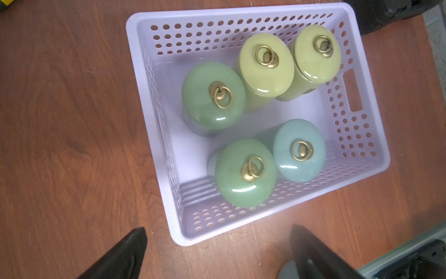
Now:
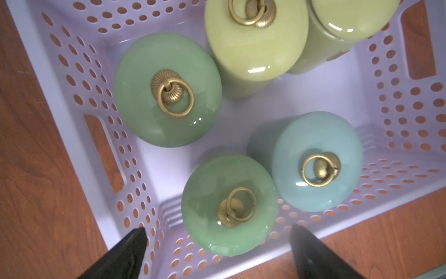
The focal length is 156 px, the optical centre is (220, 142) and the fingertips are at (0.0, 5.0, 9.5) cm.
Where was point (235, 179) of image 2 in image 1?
[252, 151]
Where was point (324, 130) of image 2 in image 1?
[304, 128]
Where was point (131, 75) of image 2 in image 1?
[197, 81]
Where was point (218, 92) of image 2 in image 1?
[244, 99]
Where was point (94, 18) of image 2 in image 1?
[160, 45]
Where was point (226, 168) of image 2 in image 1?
[246, 145]
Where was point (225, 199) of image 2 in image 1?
[246, 163]
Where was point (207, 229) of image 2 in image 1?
[234, 182]
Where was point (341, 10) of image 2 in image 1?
[311, 66]
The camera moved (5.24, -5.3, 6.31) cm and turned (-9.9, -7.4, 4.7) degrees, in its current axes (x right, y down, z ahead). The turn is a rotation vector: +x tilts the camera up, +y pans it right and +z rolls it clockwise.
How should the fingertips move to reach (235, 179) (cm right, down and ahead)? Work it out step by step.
In image 1: (252, 151)
Lens distortion: small
Corrected for the turn = (252, 151) rotated by (9.9, 7.4, -4.7) degrees = (274, 120)
Shift in y = 120 − 179 = -59 px
Pixels from centre = 120 − 142 = -22 px
Depth = (focal length × move down − pixels from centre × move ahead) / shift = (156 × (-5.3) − (-22) × 6.31) / (-59) = (-826.8 − (-138.82)) / (-59) = -687.98 / (-59) = 11.7 cm
Right of the camera ≈ 1.1 cm
Down from the camera ≈ 2.6 cm
Offset = (right, down, depth) − fingertips = (1.1, 2.6, 11.7) − (0.0, 5.0, 9.5) = (1.1, -2.4, 2.2) cm
Would closing now pinch that exact spot? no
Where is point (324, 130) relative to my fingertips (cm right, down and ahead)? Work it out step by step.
In image 1: (304, 128)
Lens distortion: small
Corrected for the turn = (304, 128) rotated by (9.9, 7.4, -4.7) degrees = (333, 89)
Shift in y = 89 − 130 = -41 px
Pixels from centre = 89 − 142 = -53 px
Depth = (focal length × move down − pixels from centre × move ahead) / shift = (156 × (-5.3) − (-53) × 6.31) / (-41) = (-826.8 − (-334.43)) / (-41) = -492.37 / (-41) = 12.0 cm
Right of the camera = (x − centre x) × depth / focal length = (324 − 220) × 12.0 / 156 = 8.0 cm
Down from the camera = (y − centre y) × depth / focal length = (130 − 142) × 12.0 / 156 = -0.9 cm
Offset = (right, down, depth) − fingertips = (8.0, -0.9, 12.0) − (0.0, 5.0, 9.5) = (8.0, -5.9, 2.5) cm
Would closing now pinch that exact spot? no
